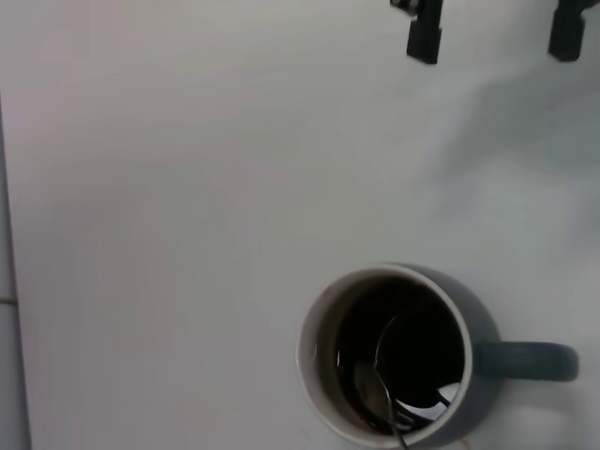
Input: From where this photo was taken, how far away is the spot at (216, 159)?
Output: 42.6 centimeters
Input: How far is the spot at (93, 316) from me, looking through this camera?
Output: 44.2 centimeters
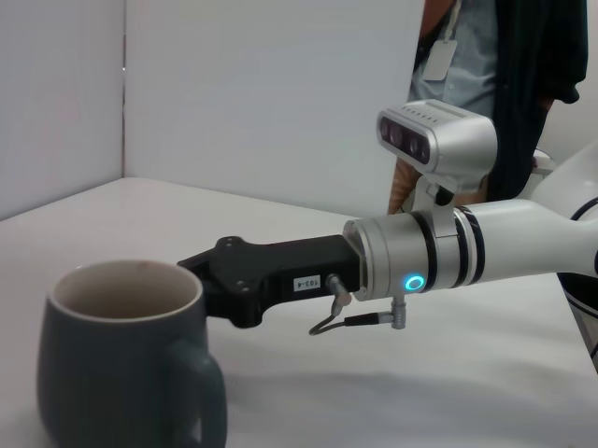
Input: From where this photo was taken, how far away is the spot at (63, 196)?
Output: 72.3 centimeters
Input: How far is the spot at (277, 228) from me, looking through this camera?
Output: 70.2 centimeters
